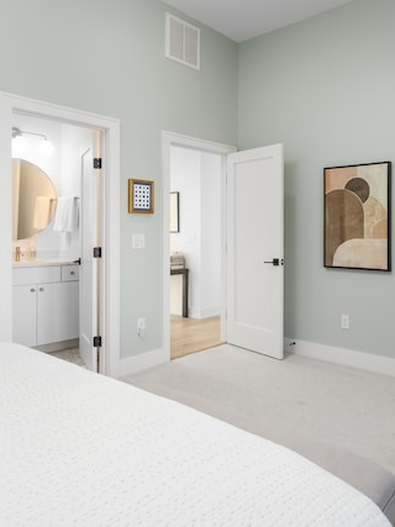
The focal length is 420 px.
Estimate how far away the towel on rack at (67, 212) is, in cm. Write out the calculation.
Edge pixels: (66, 196), (66, 232)
Actual size: about 39.5 cm
Size in pixels = 232 - 196 = 36 px
Distance = focal length * actual size / size in pixels = 420 * 39.5 / 36 = 460.8 cm
